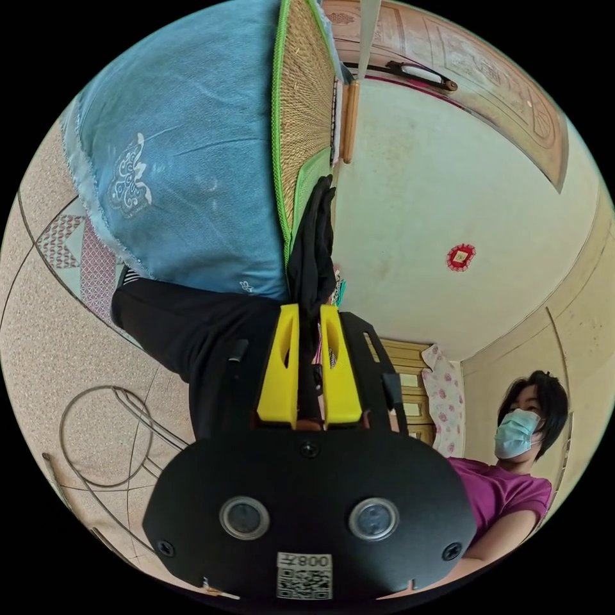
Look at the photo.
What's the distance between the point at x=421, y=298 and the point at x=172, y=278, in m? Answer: 2.917 m.
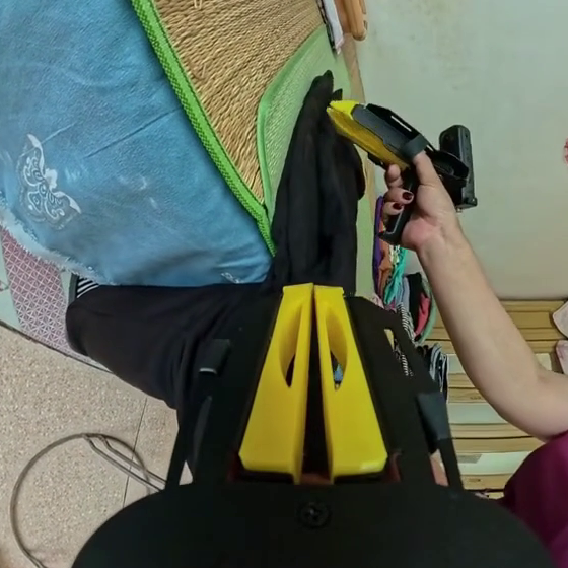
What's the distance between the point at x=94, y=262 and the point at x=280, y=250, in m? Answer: 0.385 m.
